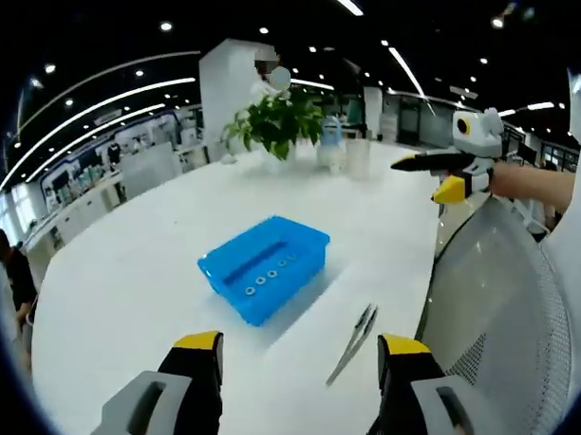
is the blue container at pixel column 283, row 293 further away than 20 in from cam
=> No
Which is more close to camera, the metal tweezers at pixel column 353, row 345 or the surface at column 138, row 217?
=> The metal tweezers at pixel column 353, row 345
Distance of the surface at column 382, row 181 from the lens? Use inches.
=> 25.7 in
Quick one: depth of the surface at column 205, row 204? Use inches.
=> 22.8 in
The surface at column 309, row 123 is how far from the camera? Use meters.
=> 0.662 m
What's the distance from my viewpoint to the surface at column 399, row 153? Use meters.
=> 1.169 m
